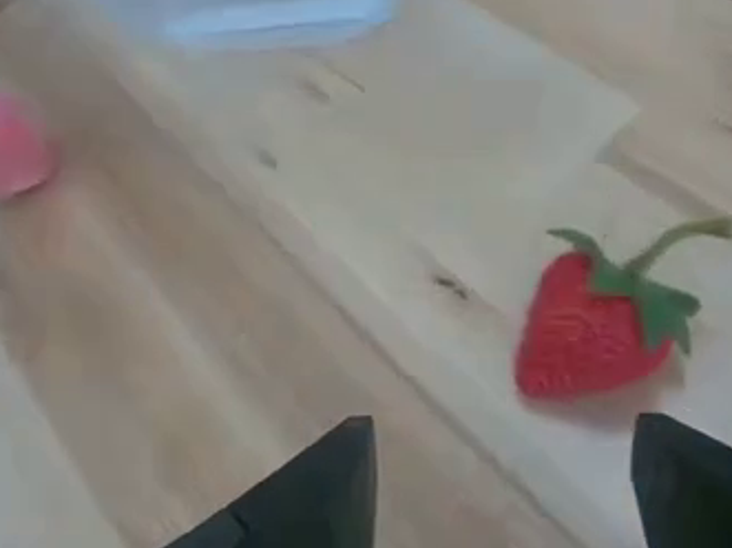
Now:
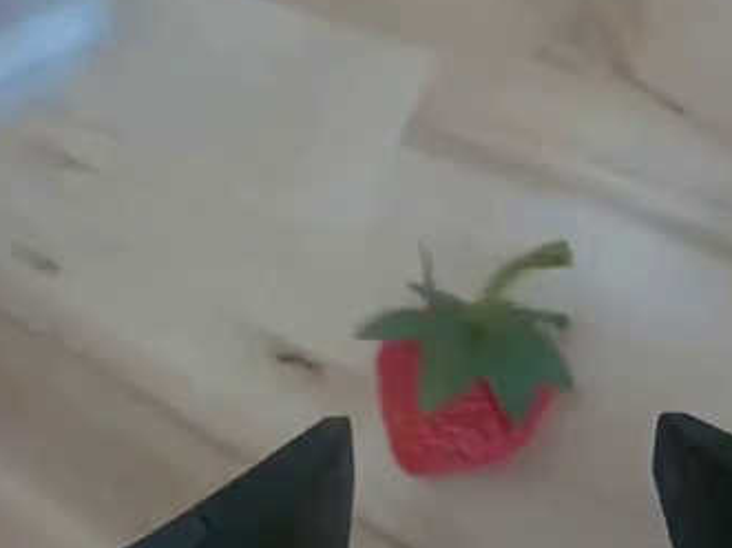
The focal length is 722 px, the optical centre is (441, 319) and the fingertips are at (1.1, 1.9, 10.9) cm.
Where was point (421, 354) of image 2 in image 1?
[591, 267]
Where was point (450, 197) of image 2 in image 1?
[621, 203]
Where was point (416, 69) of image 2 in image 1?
[622, 111]
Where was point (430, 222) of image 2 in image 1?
[596, 217]
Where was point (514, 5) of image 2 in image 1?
[715, 90]
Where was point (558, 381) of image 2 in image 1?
[681, 342]
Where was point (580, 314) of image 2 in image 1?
[705, 316]
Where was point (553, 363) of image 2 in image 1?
[680, 326]
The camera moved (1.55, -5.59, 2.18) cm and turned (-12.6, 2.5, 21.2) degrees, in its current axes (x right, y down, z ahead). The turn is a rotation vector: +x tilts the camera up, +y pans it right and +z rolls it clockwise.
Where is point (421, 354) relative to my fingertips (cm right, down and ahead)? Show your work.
In image 1: (591, 267)
Lens distortion: small
Without the rotation = (591, 267) rotated by (12.6, -2.5, -21.2) degrees = (505, 59)
Disparity in y = 59 - 354 = -295 px
Pixels from centre = 59 - 319 = -260 px
Depth = (focal length * move down - pixels from centre * move ahead) / disparity = (722 * (-5.59) - (-260) * 2.18) / (-295) = (-4035.98 - (-566.8)) / (-295) = -3469.18 / (-295) = 11.8 cm
Right of the camera = (x - centre x) * depth / focal length = (421 - 441) * 11.8 / 722 = -0.3 cm
Down from the camera = (y - centre y) * depth / focal length = (354 - 319) * 11.8 / 722 = 0.6 cm
Offset = (right, down, depth) - fingertips = (-0.3, 0.6, 11.8) - (1.1, 1.9, 10.9) = (-1.4, -1.3, 0.9) cm
Would the fingertips close on that exact spot? maybe
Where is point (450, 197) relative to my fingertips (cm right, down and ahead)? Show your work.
In image 1: (621, 203)
Lens distortion: small
Without the rotation = (621, 203) rotated by (12.6, -2.5, -21.2) degrees = (512, -20)
Disparity in y = -20 - 197 = -217 px
Pixels from centre = -20 - 319 = -339 px
Depth = (focal length * move down - pixels from centre * move ahead) / disparity = (722 * (-5.59) - (-339) * 2.18) / (-217) = (-4035.98 - (-739.02)) / (-217) = -3296.96 / (-217) = 15.2 cm
Right of the camera = (x - centre x) * depth / focal length = (450 - 441) * 15.2 / 722 = 0.2 cm
Down from the camera = (y - centre y) * depth / focal length = (197 - 319) * 15.2 / 722 = -2.6 cm
Offset = (right, down, depth) - fingertips = (0.2, -2.6, 15.2) - (1.1, 1.9, 10.9) = (-0.9, -4.5, 4.3) cm
Would the fingertips close on that exact spot? no
